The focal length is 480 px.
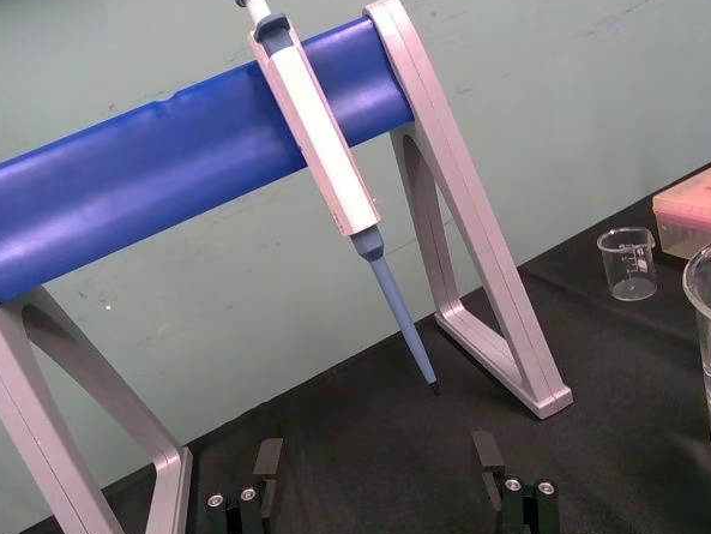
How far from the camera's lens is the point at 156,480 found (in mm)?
378

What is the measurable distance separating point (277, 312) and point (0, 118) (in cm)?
40.7

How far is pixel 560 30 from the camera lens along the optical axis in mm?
714

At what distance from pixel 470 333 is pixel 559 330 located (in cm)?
6.5

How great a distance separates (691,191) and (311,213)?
45.3 cm

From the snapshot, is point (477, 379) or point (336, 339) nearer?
point (477, 379)

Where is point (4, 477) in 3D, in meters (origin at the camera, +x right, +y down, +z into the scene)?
(-0.499, 0.299, 0.673)

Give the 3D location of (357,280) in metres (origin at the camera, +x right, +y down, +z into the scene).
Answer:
(0.004, 0.020, 0.716)

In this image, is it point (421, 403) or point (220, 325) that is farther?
point (220, 325)

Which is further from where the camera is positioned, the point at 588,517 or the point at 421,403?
the point at 421,403

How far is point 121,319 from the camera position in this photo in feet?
2.103

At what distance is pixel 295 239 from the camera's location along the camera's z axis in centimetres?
67.8

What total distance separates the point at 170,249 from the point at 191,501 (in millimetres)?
361

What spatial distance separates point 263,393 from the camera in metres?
0.728

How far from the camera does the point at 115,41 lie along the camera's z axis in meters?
0.557

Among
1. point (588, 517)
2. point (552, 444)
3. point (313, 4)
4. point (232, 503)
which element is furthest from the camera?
point (313, 4)

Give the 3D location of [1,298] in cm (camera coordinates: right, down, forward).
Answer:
(-19.5, 1.7, 26.1)

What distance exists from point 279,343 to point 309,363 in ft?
0.188

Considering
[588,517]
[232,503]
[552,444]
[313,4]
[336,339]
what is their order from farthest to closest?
1. [336,339]
2. [313,4]
3. [552,444]
4. [588,517]
5. [232,503]

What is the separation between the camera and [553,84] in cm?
73.5

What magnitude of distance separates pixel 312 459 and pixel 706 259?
0.270 m

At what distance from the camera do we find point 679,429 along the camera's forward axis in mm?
242

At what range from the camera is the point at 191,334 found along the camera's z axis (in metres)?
0.674
